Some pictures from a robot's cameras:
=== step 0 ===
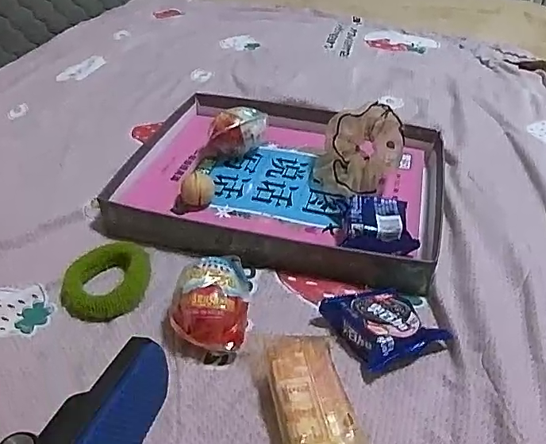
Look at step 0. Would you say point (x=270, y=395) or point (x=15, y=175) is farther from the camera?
point (x=15, y=175)
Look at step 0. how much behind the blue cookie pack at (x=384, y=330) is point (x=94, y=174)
18.8cm
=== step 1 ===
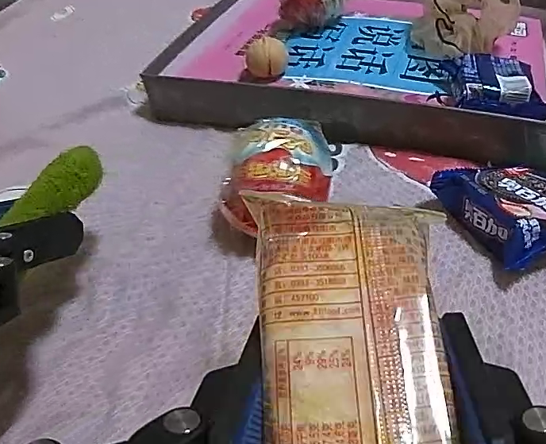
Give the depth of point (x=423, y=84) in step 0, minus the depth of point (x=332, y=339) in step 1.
58.1cm
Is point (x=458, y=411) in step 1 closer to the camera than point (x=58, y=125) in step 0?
yes
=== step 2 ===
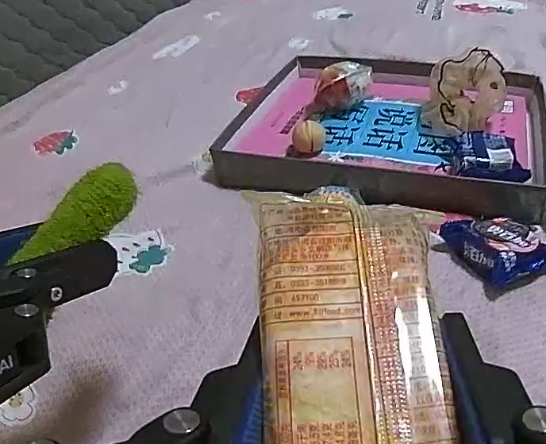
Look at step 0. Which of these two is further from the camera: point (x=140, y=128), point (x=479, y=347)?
point (x=140, y=128)
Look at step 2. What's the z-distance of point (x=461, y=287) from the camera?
30.4cm
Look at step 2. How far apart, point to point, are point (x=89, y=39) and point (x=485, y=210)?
82.9cm
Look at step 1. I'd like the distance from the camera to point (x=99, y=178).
22.6cm
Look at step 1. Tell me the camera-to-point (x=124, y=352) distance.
20.8cm
